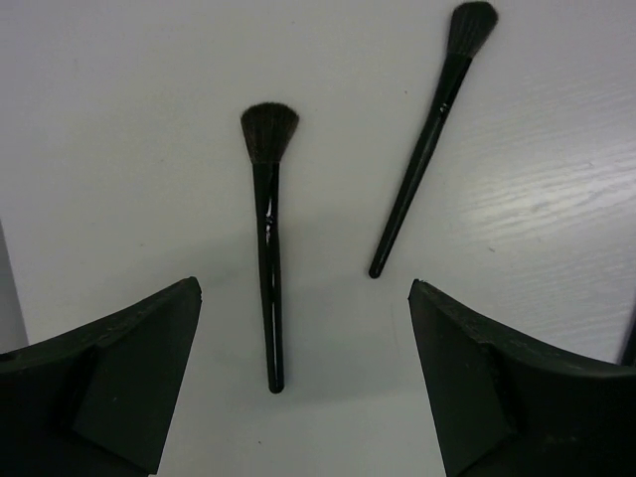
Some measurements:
Can you tell how far point <221, 91> is from the camera? [millimetres] Answer: 268 mm
What's the camera depth reading for point <323, 76>? [millimetres] Answer: 251 mm
From the camera's point of view, which is nearer: point <100, 26> or point <47, 461>? Answer: point <47, 461>
Point <345, 270> further away than point <447, 445>? Answer yes or no. Answer: yes
how far away is point <102, 46> from the camera in this shot
[millimetres] Answer: 290 mm
What's the straight distance from point <345, 270> over to point <47, 461>? [millimetres] Answer: 192 mm
